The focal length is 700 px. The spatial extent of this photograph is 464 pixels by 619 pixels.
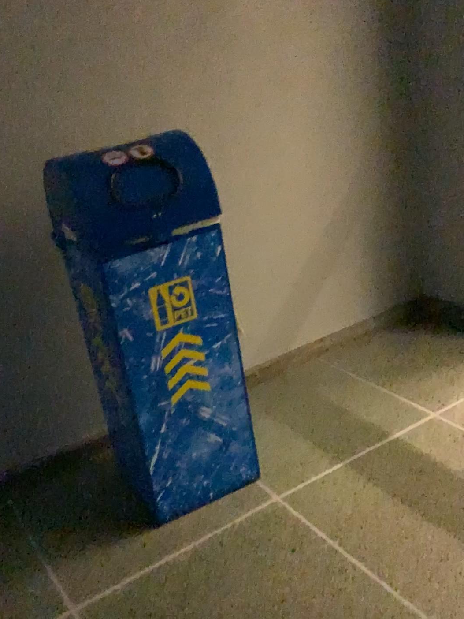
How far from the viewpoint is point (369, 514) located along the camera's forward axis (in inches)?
80.4

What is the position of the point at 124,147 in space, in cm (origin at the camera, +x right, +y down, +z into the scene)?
(-28, -42, 184)

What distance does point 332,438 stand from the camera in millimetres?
2428

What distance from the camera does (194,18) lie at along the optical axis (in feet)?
7.62

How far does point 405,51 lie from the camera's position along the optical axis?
282 cm

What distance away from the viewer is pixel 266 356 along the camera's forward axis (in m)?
2.86

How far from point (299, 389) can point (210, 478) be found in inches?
28.4

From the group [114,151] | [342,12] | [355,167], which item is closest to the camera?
[114,151]

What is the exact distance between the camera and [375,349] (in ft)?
9.81

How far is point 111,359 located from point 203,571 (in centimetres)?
63

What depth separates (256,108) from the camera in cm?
254

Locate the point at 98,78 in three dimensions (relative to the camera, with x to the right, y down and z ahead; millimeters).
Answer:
(-419, -723, 2205)

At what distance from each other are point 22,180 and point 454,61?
1652mm

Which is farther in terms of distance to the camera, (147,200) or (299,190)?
(299,190)

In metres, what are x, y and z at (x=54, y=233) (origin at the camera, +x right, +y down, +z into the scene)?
(-0.48, -0.20, 1.90)

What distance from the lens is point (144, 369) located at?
194cm

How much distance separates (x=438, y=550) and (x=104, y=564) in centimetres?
92

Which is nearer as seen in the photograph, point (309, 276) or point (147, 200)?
point (147, 200)

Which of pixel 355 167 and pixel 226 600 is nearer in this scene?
pixel 226 600

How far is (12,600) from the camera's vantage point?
1.91 metres

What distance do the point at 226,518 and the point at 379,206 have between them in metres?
1.51

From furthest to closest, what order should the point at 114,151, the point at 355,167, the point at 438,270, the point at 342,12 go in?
the point at 438,270
the point at 355,167
the point at 342,12
the point at 114,151

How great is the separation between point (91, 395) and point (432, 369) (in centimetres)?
131
